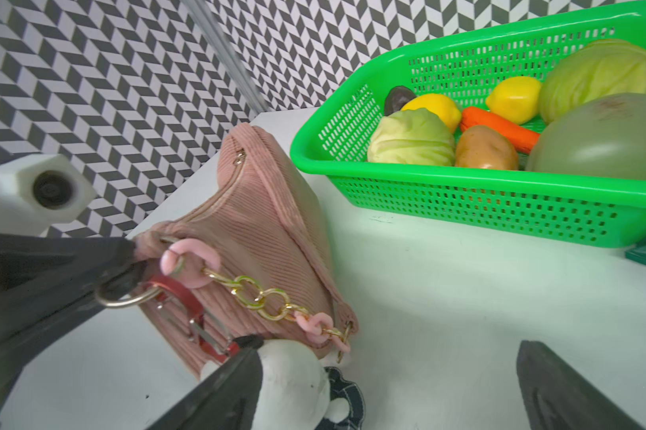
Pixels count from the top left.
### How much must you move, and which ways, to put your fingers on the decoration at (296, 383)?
Left 37 mm, down 43 mm, forward 15 mm

